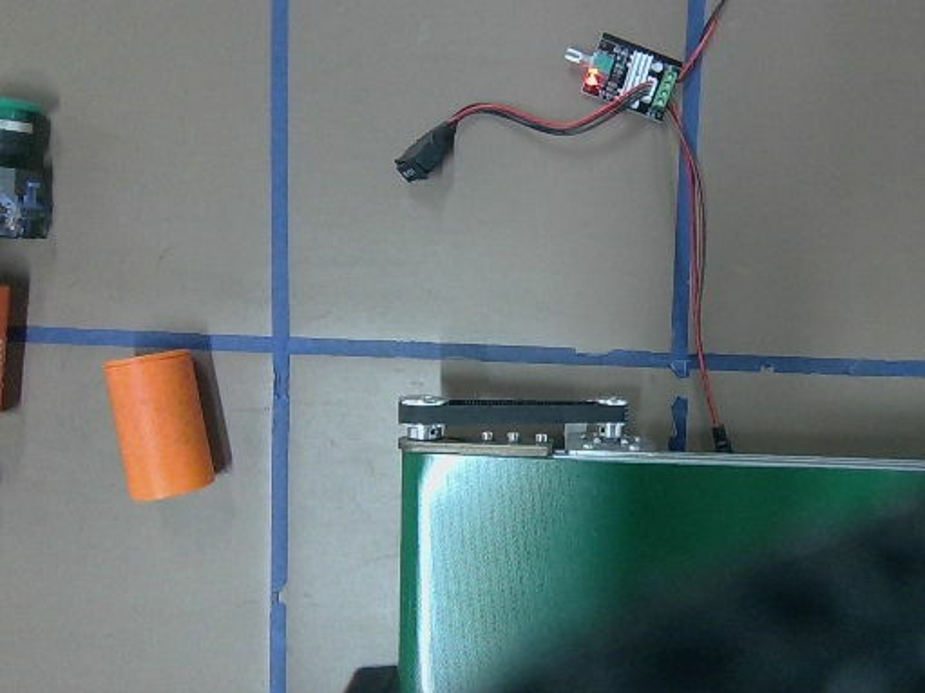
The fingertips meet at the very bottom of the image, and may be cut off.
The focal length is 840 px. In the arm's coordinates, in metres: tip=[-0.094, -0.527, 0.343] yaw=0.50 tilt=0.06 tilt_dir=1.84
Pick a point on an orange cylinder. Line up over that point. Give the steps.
Orange cylinder: at (154, 398)
Spot straight below the gripper: (649, 680)
Error right in the image ≈ -0.252 m
Error up in the image ≈ 0.035 m
Image right, in the arm's axes = (cos(yaw), sin(yaw)) = (cos(0.50), sin(0.50)) = (0.878, 0.479)
Image up, in the arm's axes = (-sin(yaw), cos(yaw)) = (-0.479, 0.878)
Move = error right · image right + error up · image up = -0.252 · (0.878, 0.479) + 0.035 · (-0.479, 0.878) = (-0.238, -0.090) m
New position = tip + move = (-0.094, -0.527) + (-0.238, -0.090) = (-0.332, -0.617) m
Length of the move = √((-0.238)² + (-0.090)²) = 0.254 m
Lined up before the move (within 0.02 m)? 0.254 ≥ 0.02, so no
